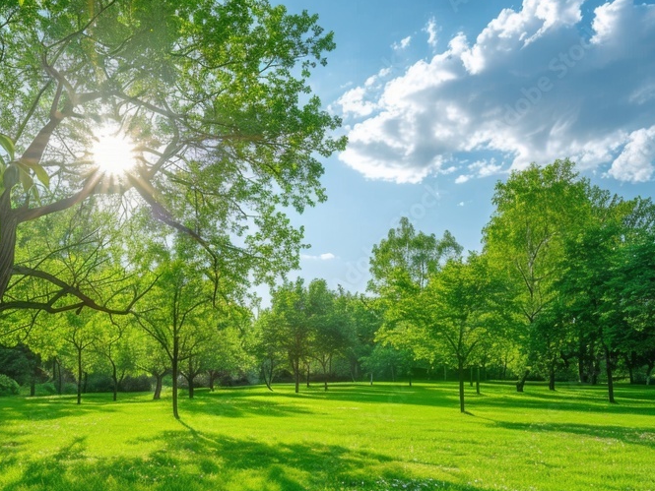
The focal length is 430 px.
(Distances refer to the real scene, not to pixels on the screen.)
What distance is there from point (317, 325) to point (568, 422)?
3324 cm

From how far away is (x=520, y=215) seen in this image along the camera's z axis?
4574 cm

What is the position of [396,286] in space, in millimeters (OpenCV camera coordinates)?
(4634, 2970, 30795)

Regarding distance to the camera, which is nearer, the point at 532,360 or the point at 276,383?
the point at 532,360

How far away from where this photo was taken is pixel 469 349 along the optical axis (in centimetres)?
2783

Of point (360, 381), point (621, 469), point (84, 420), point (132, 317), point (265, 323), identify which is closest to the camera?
point (621, 469)

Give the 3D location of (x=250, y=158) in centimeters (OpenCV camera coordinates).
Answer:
(-244, -266, 1335)

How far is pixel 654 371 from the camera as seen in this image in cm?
6373

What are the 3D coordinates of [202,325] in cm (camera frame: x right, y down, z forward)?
(-716, 456, 2361)

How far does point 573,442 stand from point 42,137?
60.5ft

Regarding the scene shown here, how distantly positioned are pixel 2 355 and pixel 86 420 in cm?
3784

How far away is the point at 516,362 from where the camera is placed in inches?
1739

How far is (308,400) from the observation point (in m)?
34.8

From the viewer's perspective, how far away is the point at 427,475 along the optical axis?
8.74 meters

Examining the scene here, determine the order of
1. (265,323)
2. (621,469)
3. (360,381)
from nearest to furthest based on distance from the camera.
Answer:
(621,469), (265,323), (360,381)

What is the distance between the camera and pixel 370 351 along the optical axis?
66.3 metres

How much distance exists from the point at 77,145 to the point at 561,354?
45.4 meters

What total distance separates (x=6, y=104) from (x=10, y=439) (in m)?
9.96

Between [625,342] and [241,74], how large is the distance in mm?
32458

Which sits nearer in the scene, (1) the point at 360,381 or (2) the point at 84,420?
(2) the point at 84,420

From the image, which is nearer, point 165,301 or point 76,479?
point 76,479

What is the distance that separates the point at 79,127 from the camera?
13079mm

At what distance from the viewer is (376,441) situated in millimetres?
14006
